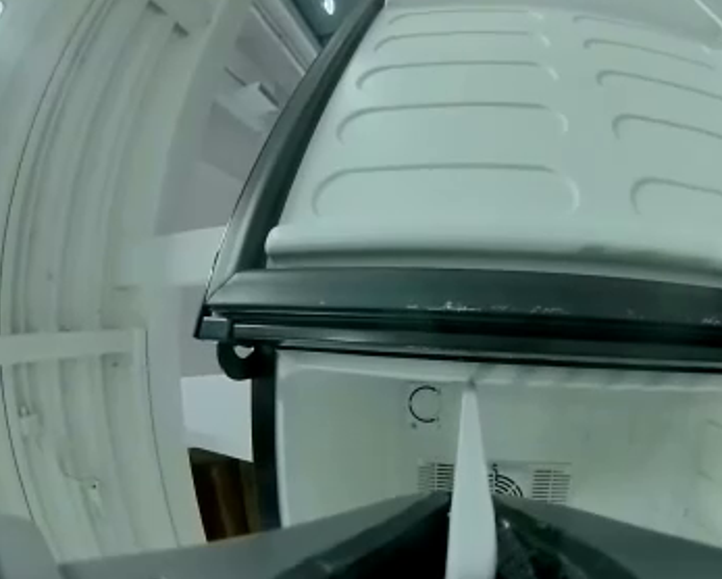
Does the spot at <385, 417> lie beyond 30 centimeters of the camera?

yes

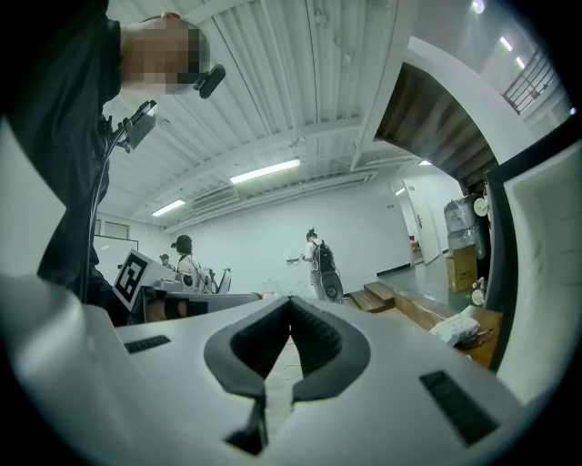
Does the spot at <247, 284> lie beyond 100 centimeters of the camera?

yes

